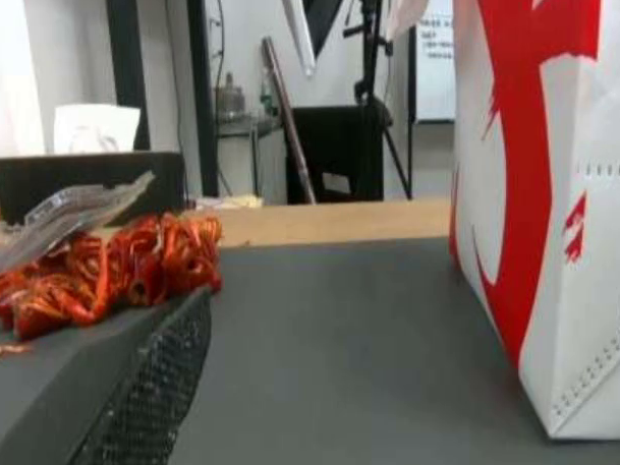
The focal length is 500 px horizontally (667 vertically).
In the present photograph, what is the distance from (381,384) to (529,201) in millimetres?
116

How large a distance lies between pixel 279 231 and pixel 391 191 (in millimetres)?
2041

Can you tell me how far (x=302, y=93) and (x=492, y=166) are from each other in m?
2.54

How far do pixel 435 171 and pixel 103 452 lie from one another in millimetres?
2896

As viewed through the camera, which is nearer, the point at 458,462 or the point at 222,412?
the point at 458,462

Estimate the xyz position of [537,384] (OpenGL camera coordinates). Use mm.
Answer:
(110, -55, -225)

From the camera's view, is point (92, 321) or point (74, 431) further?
point (92, 321)

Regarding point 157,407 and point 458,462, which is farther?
point 458,462

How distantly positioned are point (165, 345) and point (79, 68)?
37.57 inches

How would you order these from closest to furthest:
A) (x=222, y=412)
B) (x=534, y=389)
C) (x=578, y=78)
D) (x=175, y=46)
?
(x=578, y=78) < (x=534, y=389) < (x=222, y=412) < (x=175, y=46)

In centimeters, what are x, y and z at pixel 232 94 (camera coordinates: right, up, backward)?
(-28.6, 39.1, -196.7)

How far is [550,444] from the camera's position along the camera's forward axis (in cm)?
21.4

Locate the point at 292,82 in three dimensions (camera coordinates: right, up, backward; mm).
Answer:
(-82, 603, -2757)

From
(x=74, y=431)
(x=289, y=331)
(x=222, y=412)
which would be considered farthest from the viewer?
(x=289, y=331)

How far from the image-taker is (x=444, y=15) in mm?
2472

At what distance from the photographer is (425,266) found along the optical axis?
1.604ft

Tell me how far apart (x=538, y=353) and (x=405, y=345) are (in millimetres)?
115

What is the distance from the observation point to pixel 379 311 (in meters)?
0.39

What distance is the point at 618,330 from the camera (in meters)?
0.20

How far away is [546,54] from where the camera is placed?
8.40 inches

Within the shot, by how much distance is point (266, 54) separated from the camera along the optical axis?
2630mm

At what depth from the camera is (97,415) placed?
0.08 meters

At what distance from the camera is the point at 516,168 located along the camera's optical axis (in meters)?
0.25
